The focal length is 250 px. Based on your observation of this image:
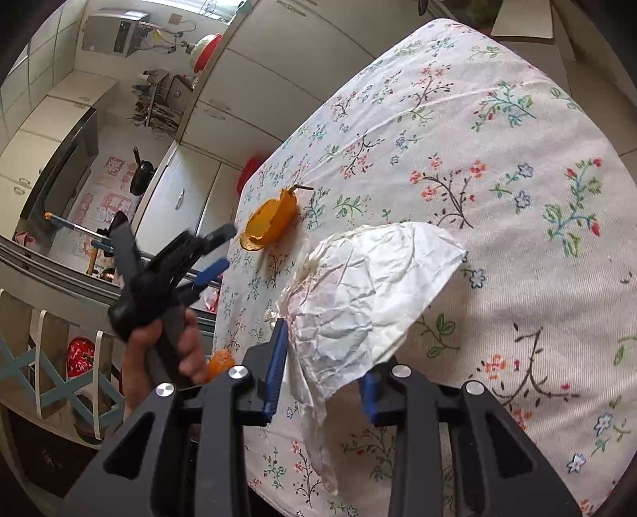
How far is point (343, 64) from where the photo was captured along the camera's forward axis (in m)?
0.820

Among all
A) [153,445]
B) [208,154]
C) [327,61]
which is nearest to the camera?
[153,445]

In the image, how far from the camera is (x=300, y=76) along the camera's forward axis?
90.9 cm

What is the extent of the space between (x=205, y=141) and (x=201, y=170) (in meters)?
0.198

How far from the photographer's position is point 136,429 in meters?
0.041

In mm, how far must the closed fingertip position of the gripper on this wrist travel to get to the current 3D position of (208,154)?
1692

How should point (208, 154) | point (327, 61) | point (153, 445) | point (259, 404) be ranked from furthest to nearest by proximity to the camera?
1. point (208, 154)
2. point (327, 61)
3. point (259, 404)
4. point (153, 445)

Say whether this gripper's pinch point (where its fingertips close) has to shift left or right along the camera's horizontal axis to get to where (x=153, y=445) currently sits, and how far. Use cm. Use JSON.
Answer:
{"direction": "left", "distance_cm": 4.0}

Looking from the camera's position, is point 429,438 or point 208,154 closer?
point 429,438

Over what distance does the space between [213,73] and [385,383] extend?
142.7 centimetres

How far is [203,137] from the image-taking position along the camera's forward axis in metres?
1.290

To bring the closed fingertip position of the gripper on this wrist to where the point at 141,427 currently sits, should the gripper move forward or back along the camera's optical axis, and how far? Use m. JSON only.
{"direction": "back", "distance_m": 0.087}

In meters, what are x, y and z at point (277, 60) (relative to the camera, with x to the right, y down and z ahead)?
(-0.185, -0.957, 0.829)

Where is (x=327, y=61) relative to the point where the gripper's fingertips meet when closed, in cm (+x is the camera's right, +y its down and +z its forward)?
(4.2, -96.0, 68.8)

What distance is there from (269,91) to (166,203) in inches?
33.24

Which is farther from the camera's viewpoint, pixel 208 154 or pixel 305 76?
pixel 208 154

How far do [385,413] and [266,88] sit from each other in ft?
4.423

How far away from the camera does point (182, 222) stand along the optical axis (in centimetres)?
123.8

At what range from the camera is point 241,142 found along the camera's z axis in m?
1.331

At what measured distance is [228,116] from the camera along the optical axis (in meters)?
1.152

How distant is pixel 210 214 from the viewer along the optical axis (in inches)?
53.45

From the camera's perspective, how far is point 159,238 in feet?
3.708

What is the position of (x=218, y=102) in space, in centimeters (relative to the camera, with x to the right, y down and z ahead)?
(-55.2, -91.3, 105.8)

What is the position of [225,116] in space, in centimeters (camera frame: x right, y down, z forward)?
(-52.8, -86.5, 115.0)

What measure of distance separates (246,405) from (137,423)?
0.112ft

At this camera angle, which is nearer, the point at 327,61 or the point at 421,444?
the point at 421,444

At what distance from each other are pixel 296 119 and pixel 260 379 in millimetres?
1367
